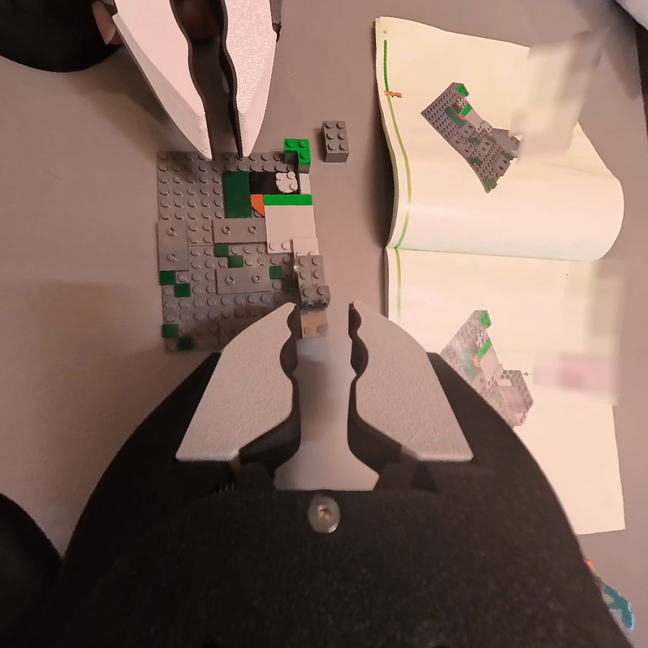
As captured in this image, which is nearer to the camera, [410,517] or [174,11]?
[410,517]

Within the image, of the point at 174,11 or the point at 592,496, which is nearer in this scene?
the point at 174,11

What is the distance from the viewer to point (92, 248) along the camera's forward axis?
16.4 centimetres

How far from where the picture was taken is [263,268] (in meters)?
0.172

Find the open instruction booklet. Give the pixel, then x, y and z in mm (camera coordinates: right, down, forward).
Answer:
[491, 227], at (115, -66, 187)

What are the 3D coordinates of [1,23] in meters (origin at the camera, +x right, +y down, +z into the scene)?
(-0.184, -0.172, 0.155)

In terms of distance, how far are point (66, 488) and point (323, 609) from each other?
18.3cm

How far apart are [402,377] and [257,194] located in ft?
0.505

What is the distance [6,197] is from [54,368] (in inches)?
4.13

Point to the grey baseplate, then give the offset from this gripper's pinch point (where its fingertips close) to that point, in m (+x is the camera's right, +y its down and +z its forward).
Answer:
(189,196), offset (-0.086, -0.073, 0.030)

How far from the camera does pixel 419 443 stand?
66 millimetres

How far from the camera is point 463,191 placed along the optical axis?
0.179 metres

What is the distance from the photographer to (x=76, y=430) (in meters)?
0.152

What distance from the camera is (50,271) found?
15.9cm

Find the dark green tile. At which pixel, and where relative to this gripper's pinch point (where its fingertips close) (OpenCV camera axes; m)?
(237, 194), offset (-0.056, -0.075, 0.032)

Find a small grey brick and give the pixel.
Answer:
(315, 294)

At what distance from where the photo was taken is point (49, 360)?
0.504 feet

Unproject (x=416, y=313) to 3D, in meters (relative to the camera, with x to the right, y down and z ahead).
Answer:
(0.064, -0.008, 0.188)

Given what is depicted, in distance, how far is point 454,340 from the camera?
0.191 meters

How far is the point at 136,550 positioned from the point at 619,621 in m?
0.298

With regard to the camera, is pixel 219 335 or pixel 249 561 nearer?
pixel 249 561
